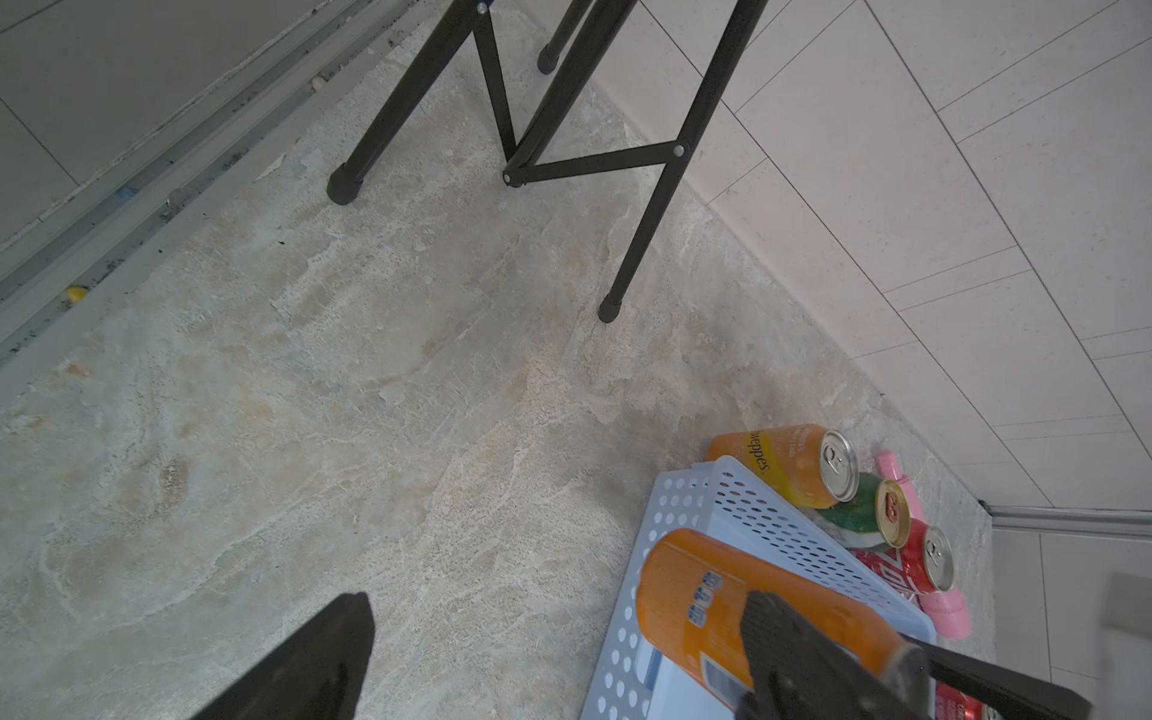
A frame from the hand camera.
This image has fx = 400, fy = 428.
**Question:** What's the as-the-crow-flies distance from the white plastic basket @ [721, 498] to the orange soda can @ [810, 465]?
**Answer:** Approximately 8.2 centimeters.

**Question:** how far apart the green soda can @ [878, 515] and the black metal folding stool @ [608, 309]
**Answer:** Approximately 28.0 centimeters.

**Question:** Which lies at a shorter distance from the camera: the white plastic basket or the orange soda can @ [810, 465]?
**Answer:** The orange soda can.

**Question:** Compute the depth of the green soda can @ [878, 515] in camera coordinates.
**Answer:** Approximately 33.7 centimeters.

